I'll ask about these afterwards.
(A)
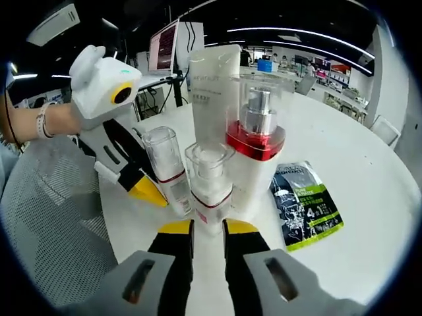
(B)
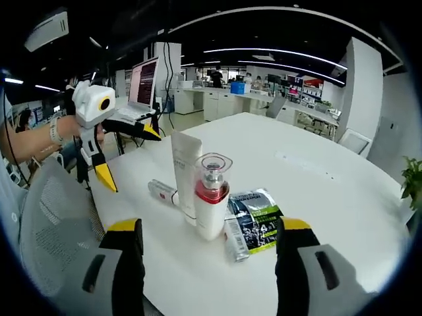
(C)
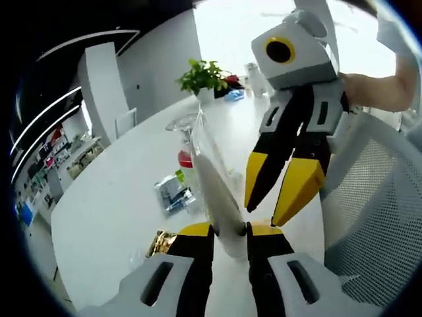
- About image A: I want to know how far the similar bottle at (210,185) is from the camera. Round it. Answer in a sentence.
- From where the picture was taken, the similar bottle at (210,185) is about 9 cm away.
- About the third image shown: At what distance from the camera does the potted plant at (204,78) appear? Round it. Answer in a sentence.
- The estimated depth of the potted plant at (204,78) from the camera is 84 cm.
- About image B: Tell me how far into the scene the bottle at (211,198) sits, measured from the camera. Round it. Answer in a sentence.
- Measured from the camera, the bottle at (211,198) is 16 cm away.
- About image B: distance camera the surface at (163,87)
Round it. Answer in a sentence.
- The distance from the camera to the surface at (163,87) comes out to 380 cm.
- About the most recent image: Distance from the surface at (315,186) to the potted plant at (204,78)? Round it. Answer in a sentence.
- The surface at (315,186) lies at a distance from the potted plant at (204,78) of about 99 cm.
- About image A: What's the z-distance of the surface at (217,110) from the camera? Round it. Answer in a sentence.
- In camera coordinates, the surface at (217,110) has a depth of 10 cm.
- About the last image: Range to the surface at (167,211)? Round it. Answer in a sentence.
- The distance from the camera to the surface at (167,211) comes out to 25 cm.
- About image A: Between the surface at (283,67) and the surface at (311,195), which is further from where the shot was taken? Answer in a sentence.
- Of the surface at (311,195) and the surface at (283,67), the one sitting further away is the surface at (283,67).
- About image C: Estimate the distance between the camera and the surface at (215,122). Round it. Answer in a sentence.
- The scene depth at the surface at (215,122) is 58 cm.
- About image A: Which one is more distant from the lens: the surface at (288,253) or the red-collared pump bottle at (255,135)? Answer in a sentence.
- Comparing the surface at (288,253) with the red-collared pump bottle at (255,135), the object at greater depth is the surface at (288,253).
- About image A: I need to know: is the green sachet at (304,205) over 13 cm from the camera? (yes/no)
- Yes
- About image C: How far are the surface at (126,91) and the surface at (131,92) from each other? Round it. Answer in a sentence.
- The direct distance between the surface at (126,91) and the surface at (131,92) works out to 19 cm.
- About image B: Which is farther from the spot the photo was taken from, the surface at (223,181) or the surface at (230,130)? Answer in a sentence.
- For the surface at (223,181) versus the surface at (230,130), the deeper object is the surface at (230,130).
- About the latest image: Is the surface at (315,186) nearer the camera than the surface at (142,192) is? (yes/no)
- Yes
